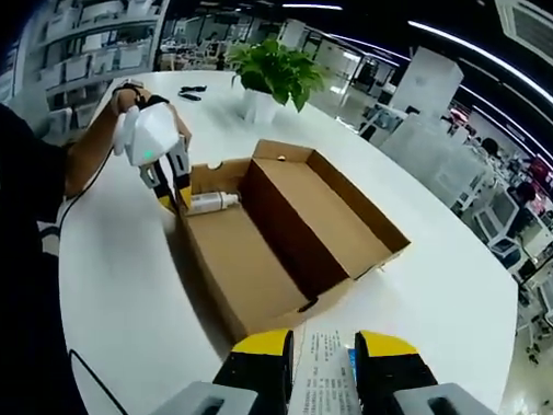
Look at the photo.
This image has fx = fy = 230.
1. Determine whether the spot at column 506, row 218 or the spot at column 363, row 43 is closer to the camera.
The spot at column 506, row 218.
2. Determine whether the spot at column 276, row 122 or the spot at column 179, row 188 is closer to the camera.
The spot at column 179, row 188.
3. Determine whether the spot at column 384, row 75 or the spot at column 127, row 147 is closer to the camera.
The spot at column 127, row 147.
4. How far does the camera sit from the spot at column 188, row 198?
37.5 centimeters.
